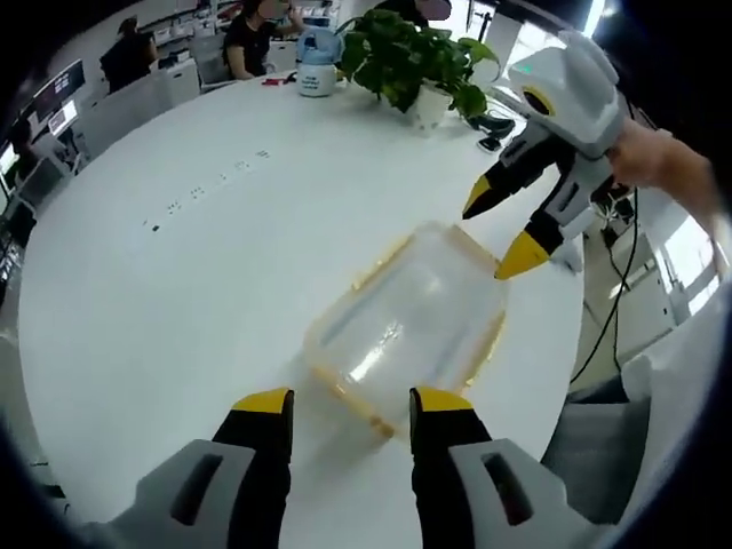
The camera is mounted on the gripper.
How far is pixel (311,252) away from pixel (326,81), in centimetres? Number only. 54.4
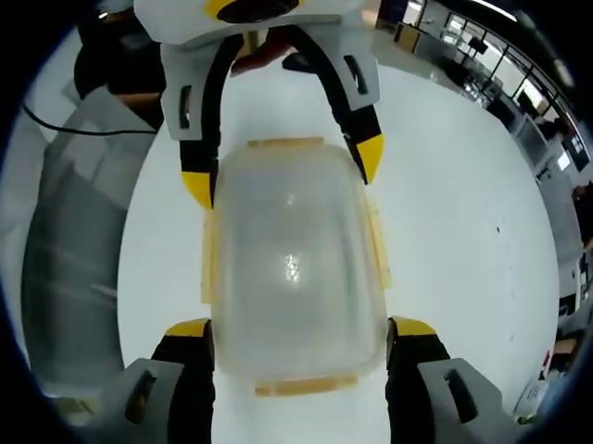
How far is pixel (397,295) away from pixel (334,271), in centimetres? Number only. 8.6
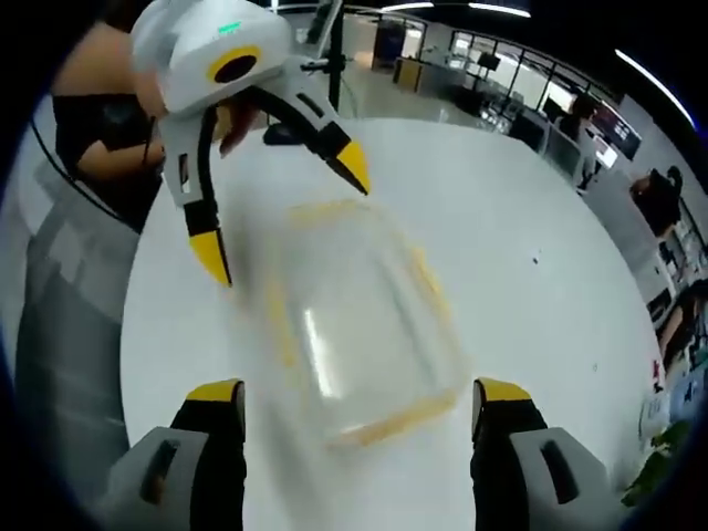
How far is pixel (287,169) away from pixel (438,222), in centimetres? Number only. 25.1
